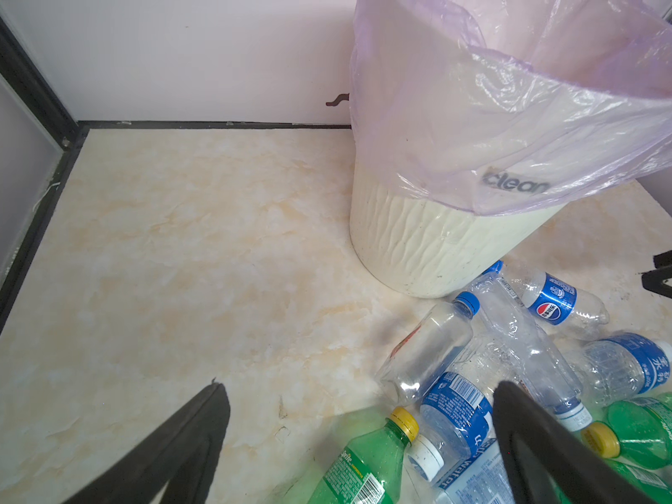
Query: What's the sideways correction so the jaws line up with the green bottle near (364, 462) (cm)?
Result: Right by 0.8 cm
Query: Report the green bottle near (364, 462)'s offset above or below the gripper's aim line in the gripper's frame. I need it in cm.
Result: Down by 18.7 cm
